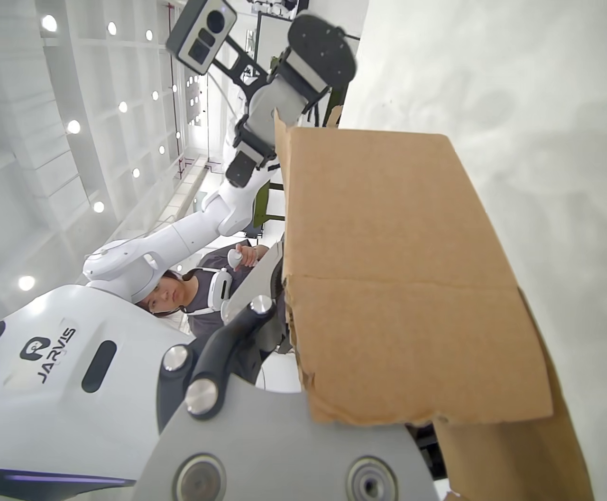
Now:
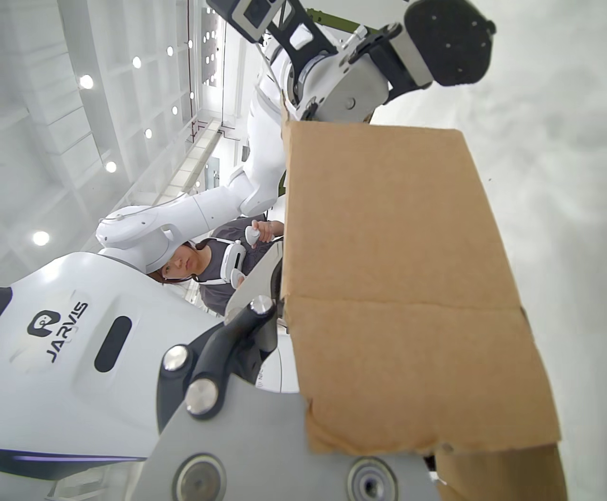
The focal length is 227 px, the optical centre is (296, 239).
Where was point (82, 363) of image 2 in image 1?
[70, 384]
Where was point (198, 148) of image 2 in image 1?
[186, 184]
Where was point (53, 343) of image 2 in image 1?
[43, 366]
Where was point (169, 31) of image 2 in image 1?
[153, 77]
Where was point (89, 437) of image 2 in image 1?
[77, 455]
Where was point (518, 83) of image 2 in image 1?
[431, 110]
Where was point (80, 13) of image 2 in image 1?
[67, 63]
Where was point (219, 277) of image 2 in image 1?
[206, 306]
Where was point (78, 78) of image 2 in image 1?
[65, 123]
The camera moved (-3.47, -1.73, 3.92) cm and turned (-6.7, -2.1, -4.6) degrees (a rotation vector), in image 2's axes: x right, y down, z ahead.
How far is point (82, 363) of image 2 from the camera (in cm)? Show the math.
In image 1: (70, 384)
Lens distortion: too large to triangulate
Depth ≈ 24.0 cm
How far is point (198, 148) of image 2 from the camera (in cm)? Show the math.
In image 1: (186, 184)
Lens distortion: small
Corrected for the turn = (186, 184) rotated by (6.7, 2.1, 4.6) degrees = (198, 148)
Shift in x = 198 - 198 = 0 px, too small to triangulate
Depth ≈ 640.9 cm
